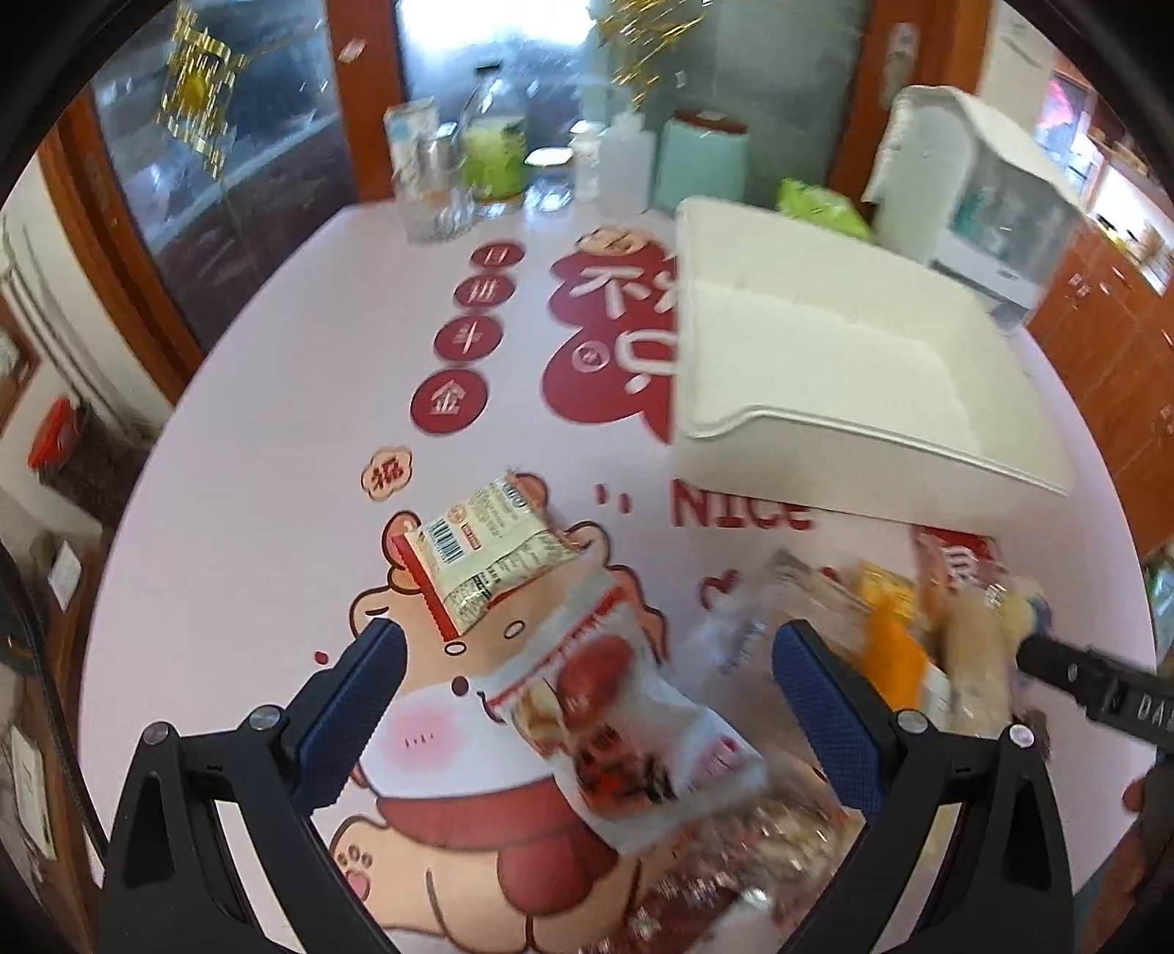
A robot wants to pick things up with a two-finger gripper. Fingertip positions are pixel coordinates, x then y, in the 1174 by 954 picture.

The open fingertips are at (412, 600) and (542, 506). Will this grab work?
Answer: Yes

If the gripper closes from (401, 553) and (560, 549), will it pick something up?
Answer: No

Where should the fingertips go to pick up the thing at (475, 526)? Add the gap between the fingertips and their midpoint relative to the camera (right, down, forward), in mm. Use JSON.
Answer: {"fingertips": [[407, 594], [547, 509]], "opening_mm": 90, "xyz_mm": [-57, 29, 237]}

